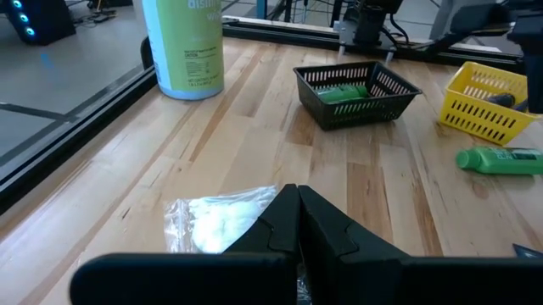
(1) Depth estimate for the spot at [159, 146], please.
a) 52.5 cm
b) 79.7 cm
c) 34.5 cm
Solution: c
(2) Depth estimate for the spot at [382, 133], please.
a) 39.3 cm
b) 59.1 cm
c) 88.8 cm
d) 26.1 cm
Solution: a
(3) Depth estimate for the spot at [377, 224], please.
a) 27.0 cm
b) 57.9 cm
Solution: a
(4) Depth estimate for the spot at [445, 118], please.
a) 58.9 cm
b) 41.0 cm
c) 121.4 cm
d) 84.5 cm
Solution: b
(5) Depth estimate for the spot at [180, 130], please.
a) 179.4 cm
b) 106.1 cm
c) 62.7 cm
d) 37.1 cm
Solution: d
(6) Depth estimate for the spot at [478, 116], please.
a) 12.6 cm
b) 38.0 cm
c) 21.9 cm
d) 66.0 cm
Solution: b
